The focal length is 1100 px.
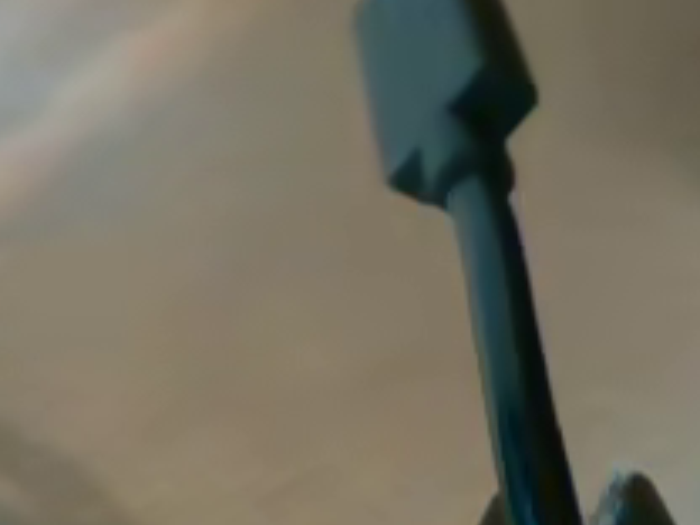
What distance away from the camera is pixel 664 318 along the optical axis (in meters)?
0.145

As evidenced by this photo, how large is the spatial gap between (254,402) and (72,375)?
0.178 feet

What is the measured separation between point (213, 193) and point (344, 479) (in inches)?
2.21

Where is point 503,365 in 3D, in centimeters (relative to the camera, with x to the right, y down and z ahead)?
(1.3, 0.8, 8.8)

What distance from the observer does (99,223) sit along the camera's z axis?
0.748ft

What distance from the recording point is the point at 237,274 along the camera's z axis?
20.2 centimetres

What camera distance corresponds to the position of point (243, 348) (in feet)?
0.668

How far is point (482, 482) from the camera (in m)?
0.170

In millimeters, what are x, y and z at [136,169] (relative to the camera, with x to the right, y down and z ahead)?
(-39, -18, 218)

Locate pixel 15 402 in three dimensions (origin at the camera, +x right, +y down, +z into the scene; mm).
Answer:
(-71, 30, 257)

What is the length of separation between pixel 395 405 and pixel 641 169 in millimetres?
60

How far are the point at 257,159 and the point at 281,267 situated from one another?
0.019 metres

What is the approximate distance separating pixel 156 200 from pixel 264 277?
31 millimetres

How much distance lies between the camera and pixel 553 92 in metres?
0.152

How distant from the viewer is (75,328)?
23.8 centimetres

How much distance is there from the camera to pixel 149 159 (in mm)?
215

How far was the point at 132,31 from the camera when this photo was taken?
0.213m
